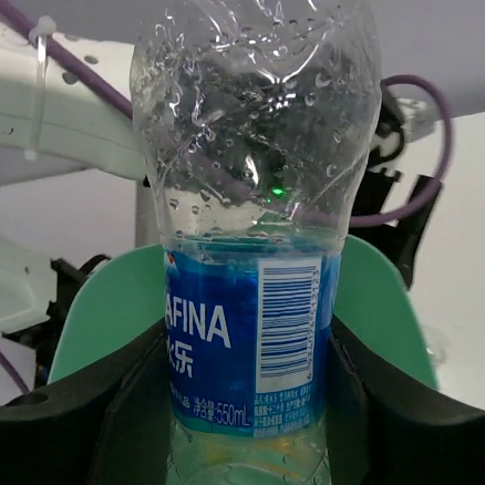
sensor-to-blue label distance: 0.096 metres.
